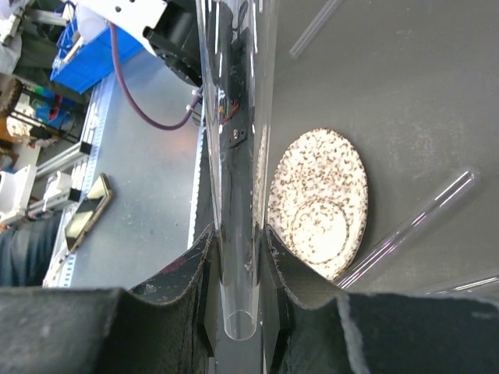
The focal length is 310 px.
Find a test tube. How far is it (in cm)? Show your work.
Position in the image: (465, 179)
Edge pixels: (402, 222), (414, 236)
Size in pixels = √((414 - 402)² + (236 - 222)²) = 18 px
Physical size ≈ 1.5 cm
Depth = focal length × physical size / size in pixels = 310 × 1.5 / 18 = 25.8 cm
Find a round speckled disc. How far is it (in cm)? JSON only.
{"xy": [317, 199], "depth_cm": 32.7}
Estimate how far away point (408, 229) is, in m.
0.268
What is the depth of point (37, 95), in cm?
267.4
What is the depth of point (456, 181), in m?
0.256
